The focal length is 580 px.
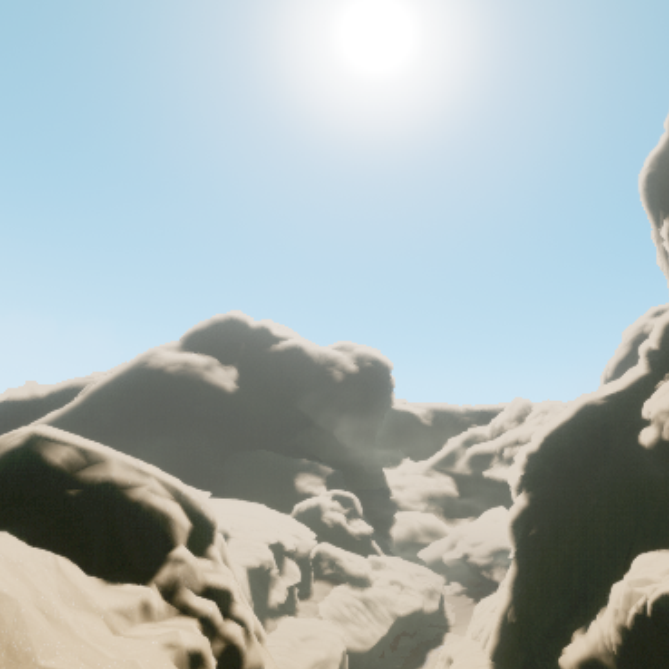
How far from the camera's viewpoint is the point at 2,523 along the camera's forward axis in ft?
26.9

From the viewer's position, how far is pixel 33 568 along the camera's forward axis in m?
6.60

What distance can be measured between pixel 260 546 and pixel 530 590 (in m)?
21.2

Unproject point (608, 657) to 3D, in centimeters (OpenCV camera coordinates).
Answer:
(1025, 1204, 2050)

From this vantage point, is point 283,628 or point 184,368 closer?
point 283,628

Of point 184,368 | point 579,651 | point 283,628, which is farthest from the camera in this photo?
point 184,368

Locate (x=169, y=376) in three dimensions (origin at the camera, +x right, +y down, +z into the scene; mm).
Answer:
(-20609, 5397, 78510)

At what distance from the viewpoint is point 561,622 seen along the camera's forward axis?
25073 millimetres

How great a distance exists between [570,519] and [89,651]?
2695cm

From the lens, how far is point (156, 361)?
80.7 m

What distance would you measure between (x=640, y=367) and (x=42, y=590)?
3154 cm

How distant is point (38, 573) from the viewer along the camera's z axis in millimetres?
6624

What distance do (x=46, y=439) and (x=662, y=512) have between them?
1020 inches

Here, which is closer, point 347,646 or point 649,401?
point 649,401

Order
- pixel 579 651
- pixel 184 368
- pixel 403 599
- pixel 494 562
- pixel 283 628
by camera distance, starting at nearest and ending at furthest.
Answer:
pixel 579 651, pixel 283 628, pixel 403 599, pixel 494 562, pixel 184 368

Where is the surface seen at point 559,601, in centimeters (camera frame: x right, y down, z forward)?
(1054, 1241, 2587)

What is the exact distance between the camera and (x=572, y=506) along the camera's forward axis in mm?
28173

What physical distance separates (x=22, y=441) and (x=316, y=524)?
5286 cm

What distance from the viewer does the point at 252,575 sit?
40.5 meters

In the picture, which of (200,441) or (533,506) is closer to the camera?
(533,506)

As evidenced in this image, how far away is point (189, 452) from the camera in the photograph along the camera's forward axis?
70718 mm

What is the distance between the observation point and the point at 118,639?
6.86m

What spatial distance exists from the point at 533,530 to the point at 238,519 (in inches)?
995
